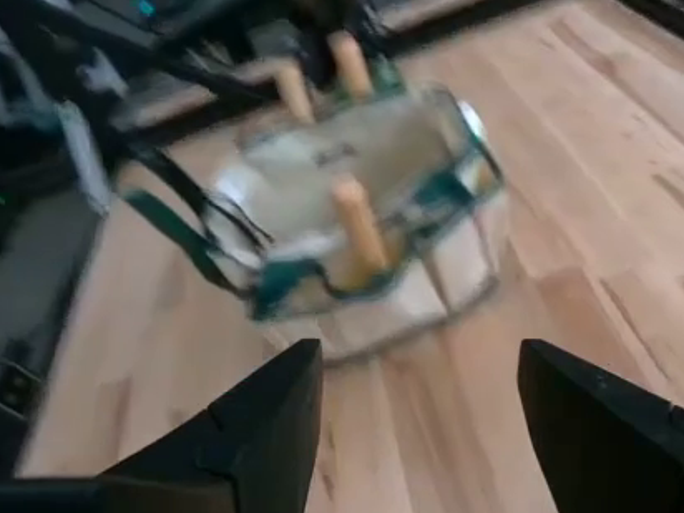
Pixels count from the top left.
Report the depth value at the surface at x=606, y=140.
50 centimetres.

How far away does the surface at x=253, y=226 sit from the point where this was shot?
40 centimetres.

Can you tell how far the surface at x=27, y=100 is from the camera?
276 centimetres.

